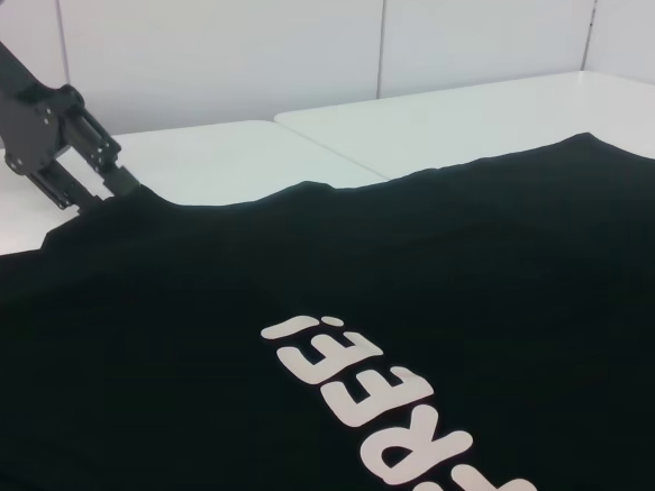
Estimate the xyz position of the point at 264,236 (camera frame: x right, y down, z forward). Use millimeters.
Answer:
(-47, -7, 507)

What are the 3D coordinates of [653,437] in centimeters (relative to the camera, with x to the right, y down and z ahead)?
(15.4, 9.1, 32.5)

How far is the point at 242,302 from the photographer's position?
42.3 cm

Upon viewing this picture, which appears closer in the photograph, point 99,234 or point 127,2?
point 99,234

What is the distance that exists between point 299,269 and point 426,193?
0.606 ft

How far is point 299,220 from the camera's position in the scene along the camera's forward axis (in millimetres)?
536

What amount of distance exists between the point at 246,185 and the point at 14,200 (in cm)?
19.3

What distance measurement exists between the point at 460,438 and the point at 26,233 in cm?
36.0

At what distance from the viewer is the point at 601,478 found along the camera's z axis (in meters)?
0.300

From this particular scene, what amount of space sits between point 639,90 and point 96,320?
904mm

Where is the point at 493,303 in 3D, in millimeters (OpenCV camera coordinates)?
(106, 37, 435)

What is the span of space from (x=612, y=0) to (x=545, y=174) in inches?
21.55

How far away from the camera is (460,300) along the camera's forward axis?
43.7 centimetres

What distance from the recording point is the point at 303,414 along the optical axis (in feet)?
1.090

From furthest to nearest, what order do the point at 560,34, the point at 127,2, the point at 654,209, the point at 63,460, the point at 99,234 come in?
the point at 560,34, the point at 127,2, the point at 654,209, the point at 99,234, the point at 63,460

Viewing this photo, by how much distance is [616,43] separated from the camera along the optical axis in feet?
3.508

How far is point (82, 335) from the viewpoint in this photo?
1.267 feet

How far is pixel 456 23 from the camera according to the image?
971mm

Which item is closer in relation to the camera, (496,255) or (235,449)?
(235,449)

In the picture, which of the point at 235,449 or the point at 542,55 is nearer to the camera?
the point at 235,449

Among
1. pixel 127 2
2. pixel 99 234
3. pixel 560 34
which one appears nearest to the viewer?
pixel 99 234

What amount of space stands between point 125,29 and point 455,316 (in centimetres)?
53.9

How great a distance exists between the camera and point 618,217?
57.1 centimetres
